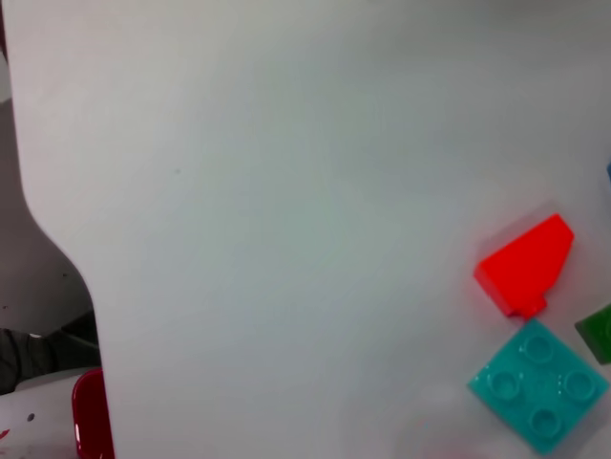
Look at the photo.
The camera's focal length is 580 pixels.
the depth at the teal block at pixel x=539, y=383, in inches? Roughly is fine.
About 7 inches.
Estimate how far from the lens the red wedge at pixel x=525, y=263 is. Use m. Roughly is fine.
I'd estimate 0.19 meters.
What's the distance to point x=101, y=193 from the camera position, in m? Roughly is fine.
Its depth is about 0.23 meters.
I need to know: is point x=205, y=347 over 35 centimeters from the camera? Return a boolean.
false
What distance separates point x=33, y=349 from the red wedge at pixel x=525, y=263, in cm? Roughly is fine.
It comes to 100 centimeters.
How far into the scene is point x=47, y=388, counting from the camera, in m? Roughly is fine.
Its depth is about 0.75 meters.
